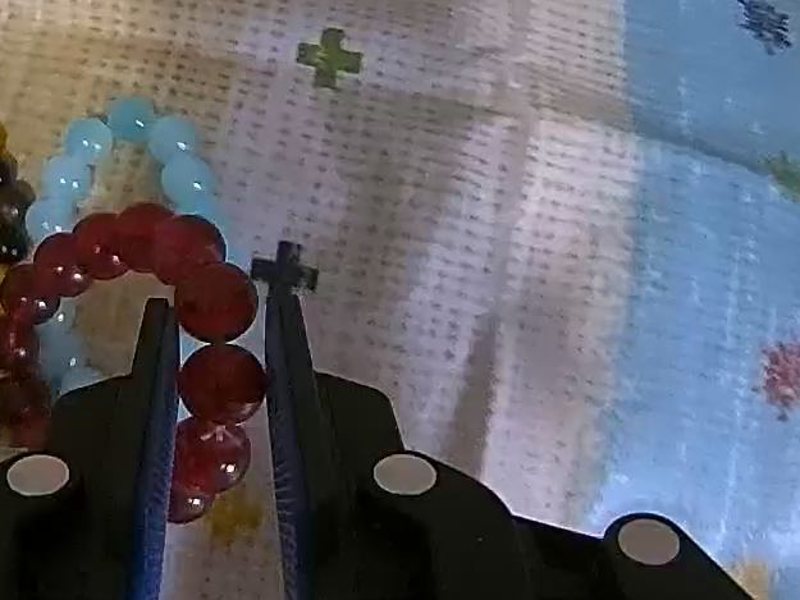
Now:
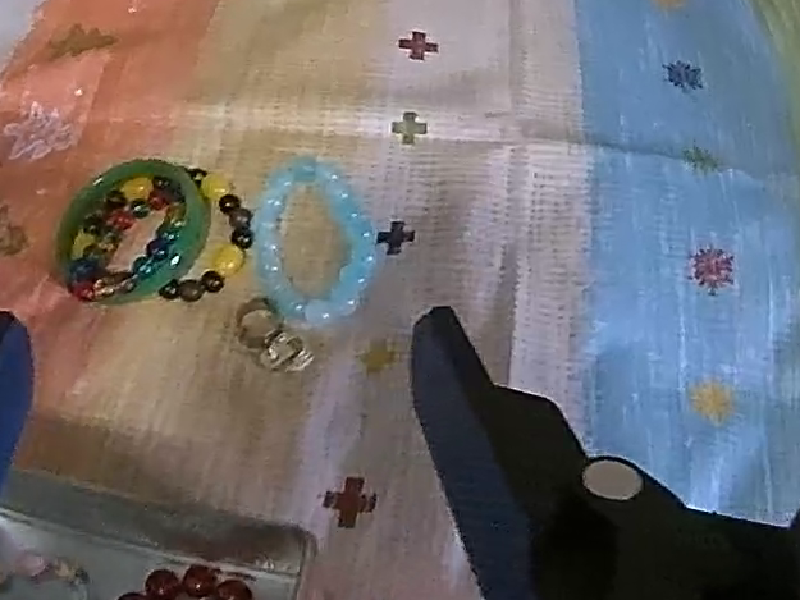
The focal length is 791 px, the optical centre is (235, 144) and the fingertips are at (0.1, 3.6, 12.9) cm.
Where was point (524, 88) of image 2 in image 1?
[531, 7]
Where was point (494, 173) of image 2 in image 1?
[474, 171]
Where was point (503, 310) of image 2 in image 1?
[465, 446]
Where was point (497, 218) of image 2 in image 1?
[470, 261]
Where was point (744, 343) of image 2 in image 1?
out of view
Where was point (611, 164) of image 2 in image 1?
[669, 176]
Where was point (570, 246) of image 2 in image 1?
[588, 328]
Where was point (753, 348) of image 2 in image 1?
out of view
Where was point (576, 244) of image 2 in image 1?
[599, 327]
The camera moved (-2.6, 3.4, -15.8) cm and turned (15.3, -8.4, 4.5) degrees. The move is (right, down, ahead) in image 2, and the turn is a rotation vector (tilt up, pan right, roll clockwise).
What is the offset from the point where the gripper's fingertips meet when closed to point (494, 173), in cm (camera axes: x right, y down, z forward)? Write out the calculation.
Match in image 1: (474, 171)
Lens distortion: small
With the camera's turn undone = (474, 171) rotated by (-15.3, 8.4, -4.5) degrees = (633, 372)
Disparity in y = 372 - 173 = 199 px
Pixels from centre = 372 - 144 = 228 px
Depth = (focal length * move down - pixels from centre * move ahead) / disparity = (791 * 3.4 - 228 * (-15.8)) / 199 = (2689.4 - (-3602.4)) / 199 = 6291.8 / 199 = 31.6 cm
Right of the camera ~ 10.8 cm
Down from the camera ~ 1.2 cm
Offset = (right, down, depth) - fingertips = (10.8, 1.2, 31.6) - (0.1, 3.6, 12.9) = (10.7, -2.4, 18.7) cm
If I closed now, would that point be between the fingertips? no
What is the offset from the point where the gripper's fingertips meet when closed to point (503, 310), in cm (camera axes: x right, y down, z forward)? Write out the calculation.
Match in image 1: (465, 446)
Lens distortion: noticeable, but triangulation still works here
With the camera's turn undone = (465, 446) rotated by (-15.3, 8.4, -4.5) degrees = (686, 724)
Disparity in y = 724 - 310 = 414 px
Pixels from centre = 724 - 144 = 580 px
Depth = (focal length * move down - pixels from centre * move ahead) / disparity = (791 * 3.4 - 580 * (-15.8)) / 414 = (2689.4 - (-9164)) / 414 = 11853.4 / 414 = 28.6 cm
Right of the camera ~ 10.2 cm
Down from the camera ~ 6.3 cm
Offset = (right, down, depth) - fingertips = (10.2, 6.3, 28.6) - (0.1, 3.6, 12.9) = (10.1, 2.7, 15.7) cm
If I closed now, would that point be between the fingertips? no
